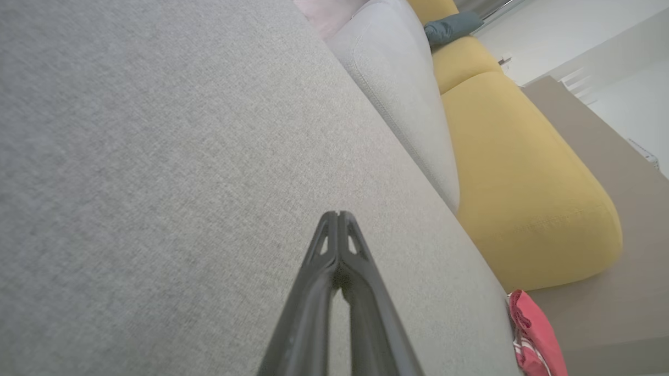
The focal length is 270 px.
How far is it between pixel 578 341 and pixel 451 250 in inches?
25.11

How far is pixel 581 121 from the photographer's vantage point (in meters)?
1.174

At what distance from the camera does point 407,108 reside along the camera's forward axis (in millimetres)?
665

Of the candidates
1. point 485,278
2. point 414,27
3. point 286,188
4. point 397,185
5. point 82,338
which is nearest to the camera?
point 82,338

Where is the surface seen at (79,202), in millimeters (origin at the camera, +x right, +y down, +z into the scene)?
(-106, 6, 108)

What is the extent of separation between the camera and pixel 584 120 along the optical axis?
117.0cm

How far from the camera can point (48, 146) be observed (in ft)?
0.350

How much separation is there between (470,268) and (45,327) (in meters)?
0.471

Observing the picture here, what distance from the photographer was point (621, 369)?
2.057ft

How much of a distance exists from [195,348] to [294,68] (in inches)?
9.80

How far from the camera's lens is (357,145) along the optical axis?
299 millimetres

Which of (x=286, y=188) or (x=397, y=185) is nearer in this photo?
(x=286, y=188)

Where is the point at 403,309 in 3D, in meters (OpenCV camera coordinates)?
(0.063, 0.111, 0.240)

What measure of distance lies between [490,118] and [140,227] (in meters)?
1.268

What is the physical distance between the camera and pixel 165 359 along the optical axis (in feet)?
0.368

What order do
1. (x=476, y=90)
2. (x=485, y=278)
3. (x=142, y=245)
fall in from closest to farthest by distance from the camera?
(x=142, y=245) < (x=485, y=278) < (x=476, y=90)

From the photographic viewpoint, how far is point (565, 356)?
0.677 metres

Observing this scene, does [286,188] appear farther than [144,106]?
Yes

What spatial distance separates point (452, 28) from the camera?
2.122 m

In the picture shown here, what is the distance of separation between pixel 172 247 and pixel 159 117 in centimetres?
7.2

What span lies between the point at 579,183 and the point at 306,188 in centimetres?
81.2

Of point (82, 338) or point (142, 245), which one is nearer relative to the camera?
point (82, 338)

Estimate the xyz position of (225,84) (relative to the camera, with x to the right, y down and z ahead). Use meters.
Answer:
(-0.077, -0.073, 0.191)
